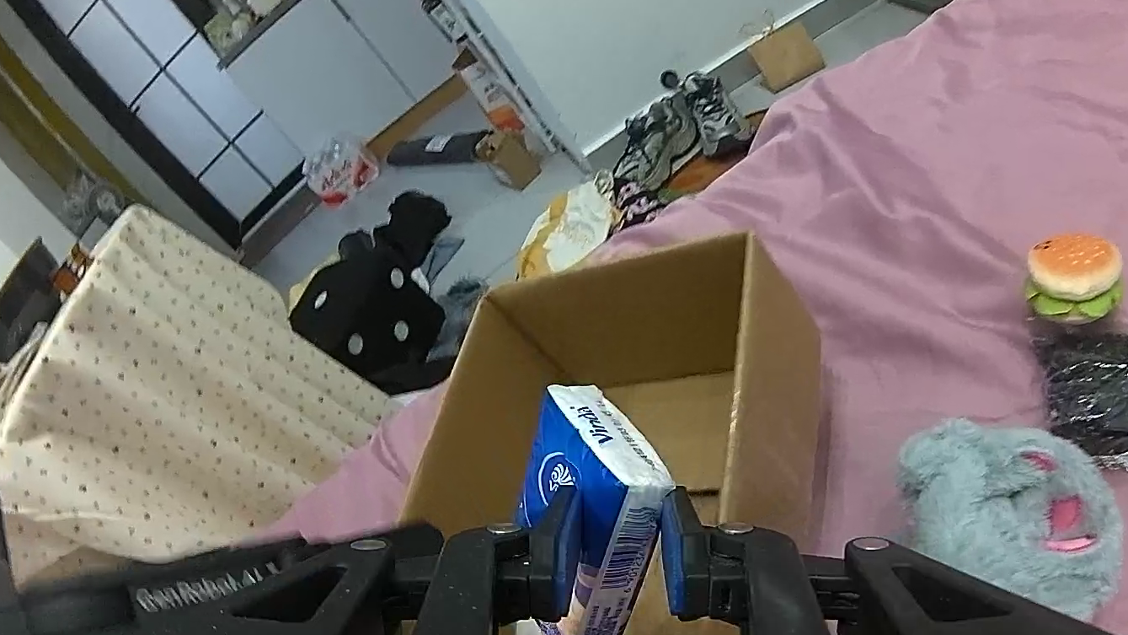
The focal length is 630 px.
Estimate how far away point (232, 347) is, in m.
0.601
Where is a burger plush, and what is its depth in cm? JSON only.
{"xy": [1076, 278], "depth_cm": 21.8}
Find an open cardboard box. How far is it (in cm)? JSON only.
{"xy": [783, 333], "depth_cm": 24.6}
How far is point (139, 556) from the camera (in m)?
0.419
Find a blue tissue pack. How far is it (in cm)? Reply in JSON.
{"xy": [585, 468], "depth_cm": 14.1}
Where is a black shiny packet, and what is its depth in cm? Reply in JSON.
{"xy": [1112, 409], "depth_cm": 20.0}
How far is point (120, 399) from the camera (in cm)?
44.8
